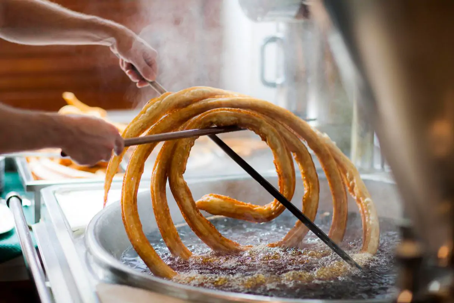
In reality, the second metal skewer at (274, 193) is 0.01 metres wide.
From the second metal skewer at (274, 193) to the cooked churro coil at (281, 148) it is 0.08 metres.
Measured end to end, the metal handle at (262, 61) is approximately 0.14 metres.
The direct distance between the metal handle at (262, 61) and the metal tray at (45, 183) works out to 0.88 metres.
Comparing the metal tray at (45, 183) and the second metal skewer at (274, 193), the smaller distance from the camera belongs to the second metal skewer.
